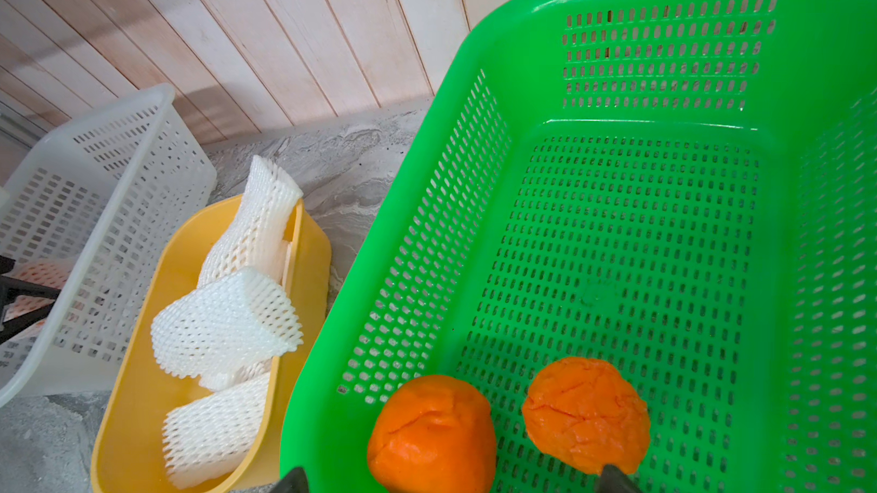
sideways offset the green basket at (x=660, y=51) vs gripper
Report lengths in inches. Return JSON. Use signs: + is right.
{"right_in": 5.7}
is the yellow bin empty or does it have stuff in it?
has stuff in it
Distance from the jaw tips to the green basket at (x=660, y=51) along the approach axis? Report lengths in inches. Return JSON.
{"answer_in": 9.4}
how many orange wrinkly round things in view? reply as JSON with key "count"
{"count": 2}
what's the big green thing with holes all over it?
plastic basket
